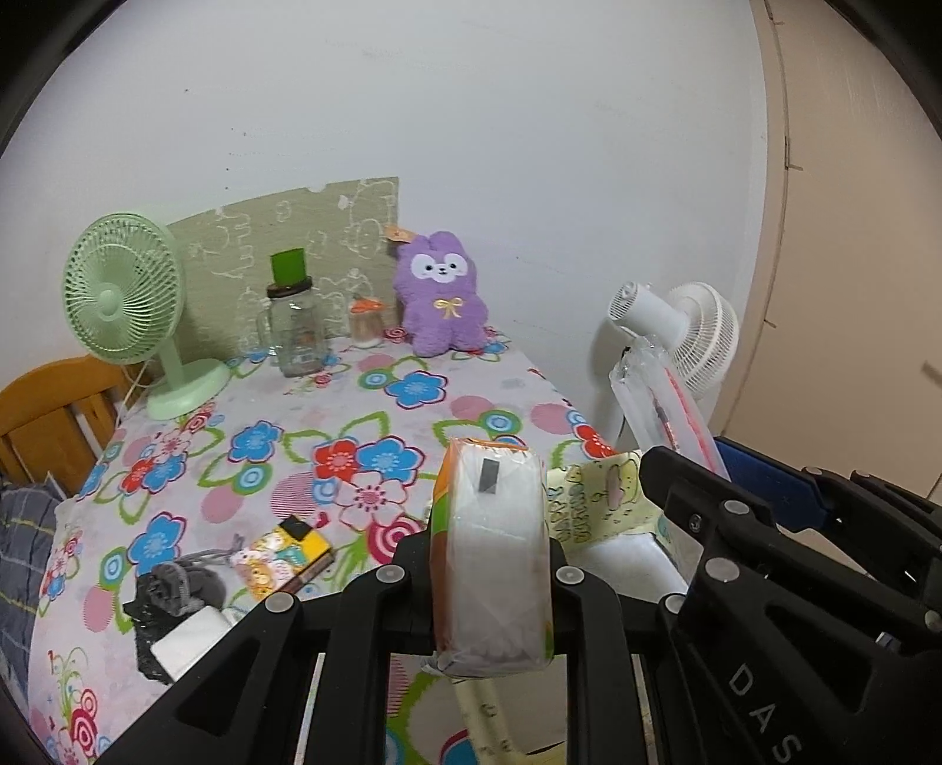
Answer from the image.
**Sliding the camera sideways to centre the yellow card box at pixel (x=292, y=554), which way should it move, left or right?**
left

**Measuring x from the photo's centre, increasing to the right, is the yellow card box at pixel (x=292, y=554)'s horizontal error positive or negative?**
negative

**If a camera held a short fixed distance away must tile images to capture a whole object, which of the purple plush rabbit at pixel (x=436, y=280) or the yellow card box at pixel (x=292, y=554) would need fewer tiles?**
the yellow card box

